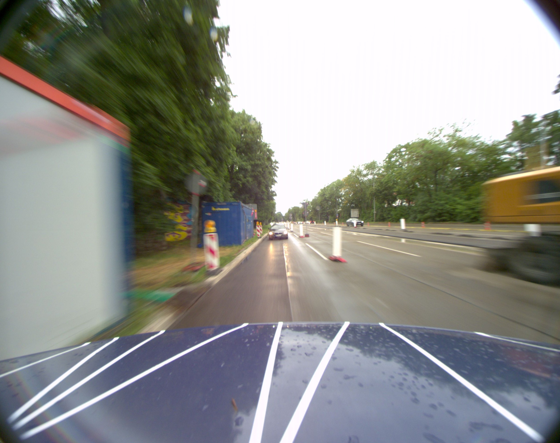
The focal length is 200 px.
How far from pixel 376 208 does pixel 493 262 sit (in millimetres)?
51857

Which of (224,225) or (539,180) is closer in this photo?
(539,180)

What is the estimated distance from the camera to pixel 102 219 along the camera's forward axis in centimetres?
243

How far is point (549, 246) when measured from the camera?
3943 mm

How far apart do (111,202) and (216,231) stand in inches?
391

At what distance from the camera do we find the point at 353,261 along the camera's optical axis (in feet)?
25.7

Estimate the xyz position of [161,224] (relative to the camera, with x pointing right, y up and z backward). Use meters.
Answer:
(-4.56, -0.03, -7.46)

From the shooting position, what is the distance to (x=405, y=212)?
129 feet

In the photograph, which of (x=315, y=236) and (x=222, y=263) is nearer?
(x=222, y=263)

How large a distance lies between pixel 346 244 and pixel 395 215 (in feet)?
112

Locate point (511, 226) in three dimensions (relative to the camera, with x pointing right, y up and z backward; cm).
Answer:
(531, -7, -454)

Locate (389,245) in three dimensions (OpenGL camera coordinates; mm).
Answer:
(6346, -1271, -11507)

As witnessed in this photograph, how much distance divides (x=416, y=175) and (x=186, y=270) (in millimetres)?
35306

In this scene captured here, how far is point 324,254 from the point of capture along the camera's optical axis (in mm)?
9535

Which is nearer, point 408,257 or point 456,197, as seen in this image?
point 408,257

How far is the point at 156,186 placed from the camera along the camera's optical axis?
6.18 meters

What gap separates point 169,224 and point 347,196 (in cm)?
5508

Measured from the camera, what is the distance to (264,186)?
126ft

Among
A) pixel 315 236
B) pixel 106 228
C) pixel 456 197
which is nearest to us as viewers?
pixel 106 228

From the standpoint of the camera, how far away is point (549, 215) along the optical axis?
12.9ft

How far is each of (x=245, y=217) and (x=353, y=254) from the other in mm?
7721

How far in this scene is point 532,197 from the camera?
417cm

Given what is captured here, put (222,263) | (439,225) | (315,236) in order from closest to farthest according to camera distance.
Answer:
(222,263) < (315,236) < (439,225)
